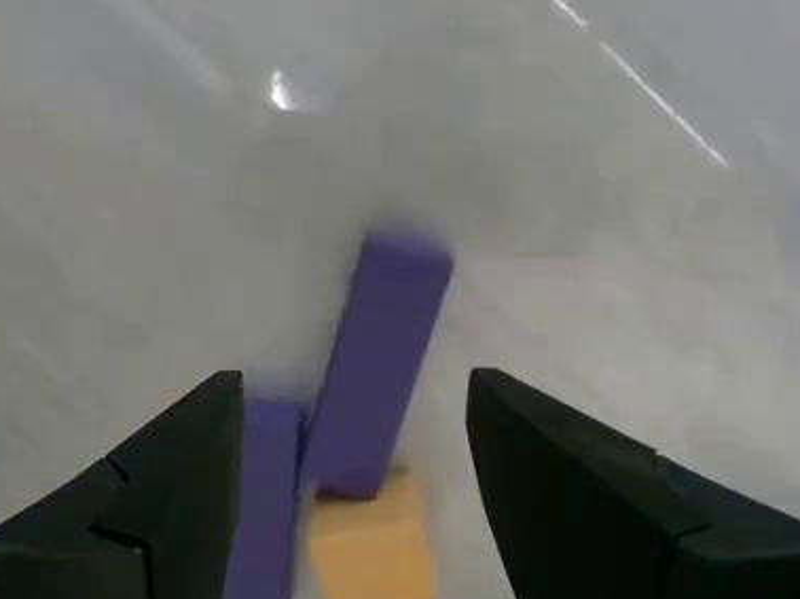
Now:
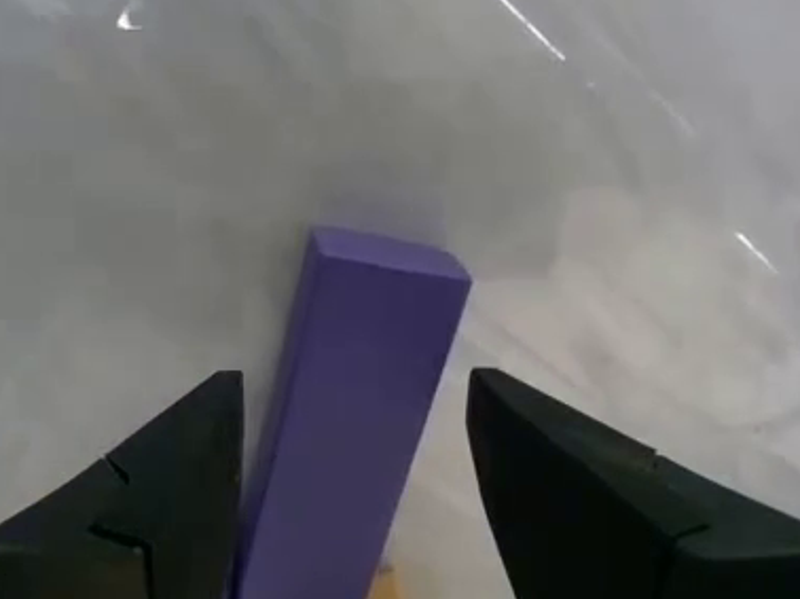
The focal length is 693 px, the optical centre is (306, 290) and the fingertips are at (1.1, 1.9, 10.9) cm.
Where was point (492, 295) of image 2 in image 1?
[489, 278]
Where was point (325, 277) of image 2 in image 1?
[364, 260]
